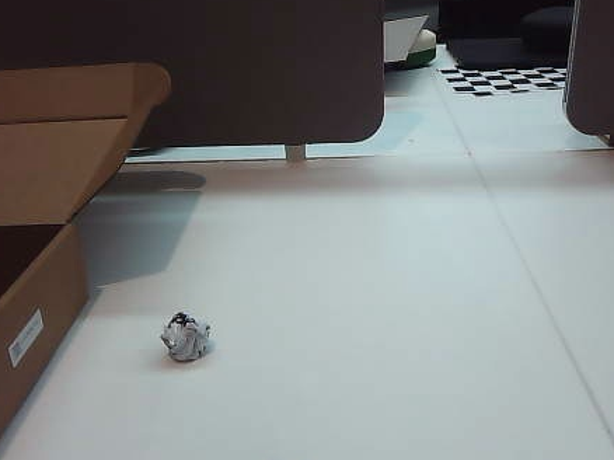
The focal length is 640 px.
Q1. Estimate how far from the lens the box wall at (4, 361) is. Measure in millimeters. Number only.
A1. 354

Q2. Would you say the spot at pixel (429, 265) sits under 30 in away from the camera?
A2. yes

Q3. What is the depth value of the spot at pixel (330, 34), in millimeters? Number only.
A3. 664

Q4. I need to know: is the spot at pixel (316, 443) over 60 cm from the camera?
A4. no

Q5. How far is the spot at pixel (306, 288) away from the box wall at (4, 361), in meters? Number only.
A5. 0.204

